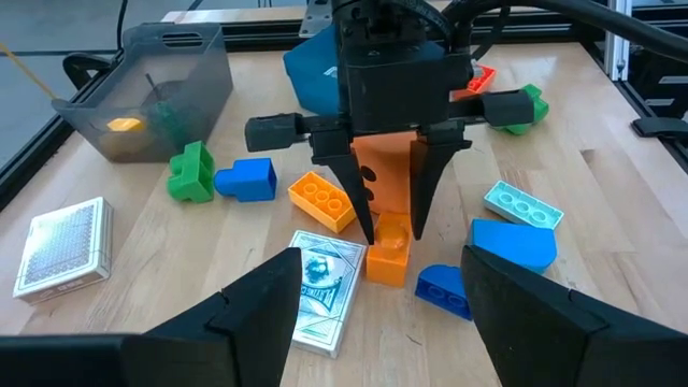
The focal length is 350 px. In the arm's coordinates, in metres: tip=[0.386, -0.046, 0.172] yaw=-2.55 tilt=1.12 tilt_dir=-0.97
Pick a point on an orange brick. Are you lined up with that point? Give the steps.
Orange brick: at (388, 253)
Where the gripper would land if lowered vertically: below the image
Offset right in the image ≈ 0.017 m
Offset up in the image ≈ 0.093 m
Image right, in the arm's axes = (cos(yaw), sin(yaw)) = (cos(-2.55), sin(-2.55)) = (-0.830, -0.558)
Image up, in the arm's axes = (-sin(yaw), cos(yaw)) = (0.558, -0.830)
Move = offset right × image right + offset up × image up = 0.017 × (-0.830, -0.558) + 0.093 × (0.558, -0.830) = (0.038, -0.087) m
Target = tip + move = (0.386, -0.046) + (0.038, -0.087) = (0.424, -0.133) m
Length of the move = √(0.038² + (-0.087)²) = 0.095 m
Lined up (within 0.02 m)? 0.095 ≥ 0.02, so no
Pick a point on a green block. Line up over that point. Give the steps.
Green block: at (191, 165)
Where the gripper would land if lowered vertically: below the image
Offset right in the image ≈ -0.174 m
Offset up in the image ≈ 0.209 m
Image right, in the arm's axes = (cos(yaw), sin(yaw)) = (cos(-2.55), sin(-2.55)) = (-0.830, -0.558)
Image up, in the arm's axes = (-sin(yaw), cos(yaw)) = (0.558, -0.830)
Move = offset right × image right + offset up × image up = -0.174 × (-0.830, -0.558) + 0.209 × (0.558, -0.830) = (0.261, -0.076) m
Target = tip + move = (0.386, -0.046) + (0.261, -0.076) = (0.647, -0.122) m
Length of the move = √(0.261² + (-0.076)²) = 0.272 m
Lined up before the move (within 0.02 m)? 0.272 ≥ 0.02, so no
